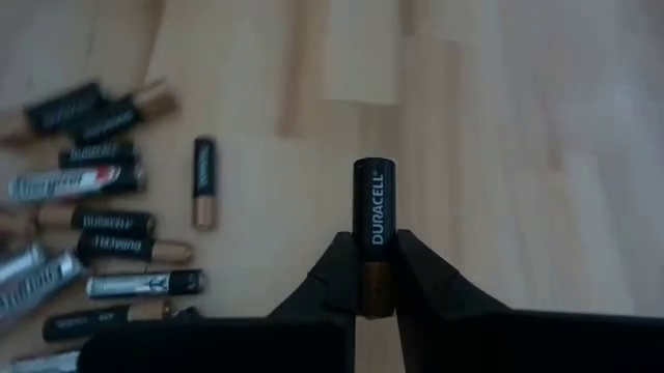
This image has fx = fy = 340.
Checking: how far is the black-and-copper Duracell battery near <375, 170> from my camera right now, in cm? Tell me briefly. The black-and-copper Duracell battery near <375, 170> is at a depth of 10.1 centimeters.
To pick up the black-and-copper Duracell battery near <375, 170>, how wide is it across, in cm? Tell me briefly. In reality, the black-and-copper Duracell battery near <375, 170> is 1.2 centimeters wide.
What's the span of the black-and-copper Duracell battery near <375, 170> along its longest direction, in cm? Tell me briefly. Tip to tip, the black-and-copper Duracell battery near <375, 170> measures about 4.5 centimeters.
